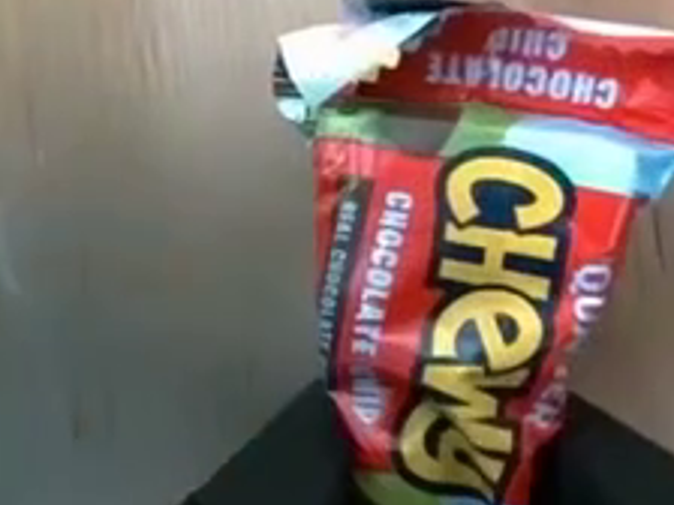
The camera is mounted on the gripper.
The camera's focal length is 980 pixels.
What distance is pixel column 254, row 257 from the camera at, in inches? 4.1 in
What distance is pixel column 528, row 302 from the camera at, in inches? 3.2 in
What distance is pixel column 603, row 154 from the camera at, in inches? 3.2 in
What distance is pixel column 347, row 401 from the camera at, in inches? 3.4 in
What distance is pixel column 482, row 365 from the camera at, in inches? 3.3 in
What distance is pixel column 67, row 136 from the camera at, in inches? 4.0 in
What's the camera depth reading for pixel column 305, row 470, in inches? 3.2 in
